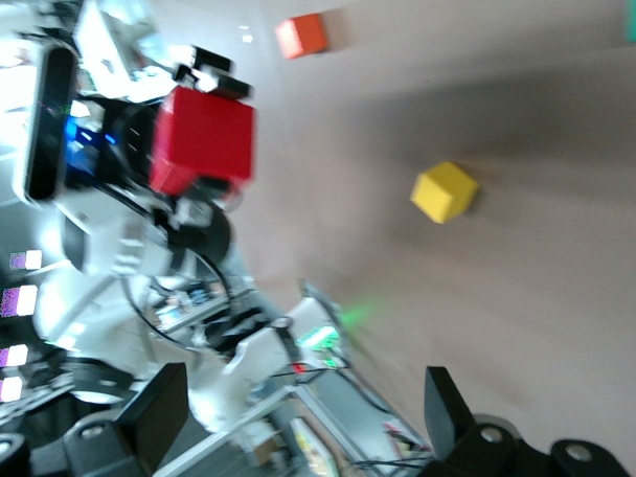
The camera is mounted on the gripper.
how much distance between gripper fingers and the red block at (203, 136)
(in centimetres) -> 11.7 cm
